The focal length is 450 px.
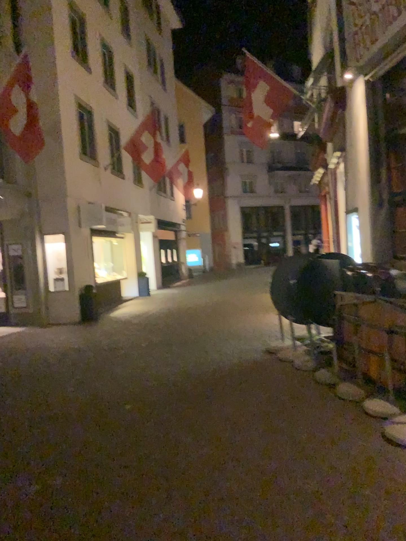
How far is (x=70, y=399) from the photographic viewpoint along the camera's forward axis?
4871mm

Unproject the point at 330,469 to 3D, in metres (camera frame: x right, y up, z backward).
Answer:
(0.79, -1.27, -2.80)

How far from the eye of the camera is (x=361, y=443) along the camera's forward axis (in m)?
3.07

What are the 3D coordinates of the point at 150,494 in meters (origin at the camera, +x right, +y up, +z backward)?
(-0.32, -1.43, -2.81)

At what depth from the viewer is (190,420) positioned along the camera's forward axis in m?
3.85

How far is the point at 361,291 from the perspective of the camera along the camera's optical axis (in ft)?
14.7

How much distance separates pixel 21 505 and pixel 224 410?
1765mm

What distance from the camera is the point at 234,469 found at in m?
2.96

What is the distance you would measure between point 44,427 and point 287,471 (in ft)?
7.87

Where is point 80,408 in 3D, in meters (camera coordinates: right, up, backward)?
(-1.23, -1.45, -4.56)

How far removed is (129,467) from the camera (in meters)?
3.18

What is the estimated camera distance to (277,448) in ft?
10.4

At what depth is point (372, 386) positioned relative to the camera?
3859 millimetres

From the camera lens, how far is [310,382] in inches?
172
